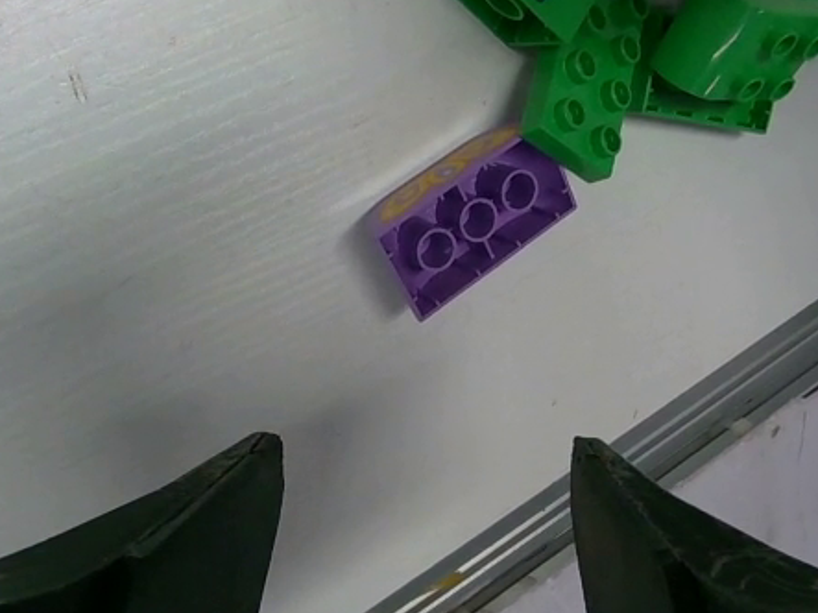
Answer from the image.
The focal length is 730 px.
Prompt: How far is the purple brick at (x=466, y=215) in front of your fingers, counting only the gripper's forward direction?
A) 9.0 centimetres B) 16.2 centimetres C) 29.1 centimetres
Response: A

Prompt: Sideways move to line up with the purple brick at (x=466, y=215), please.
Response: 1.0 centimetres to the right

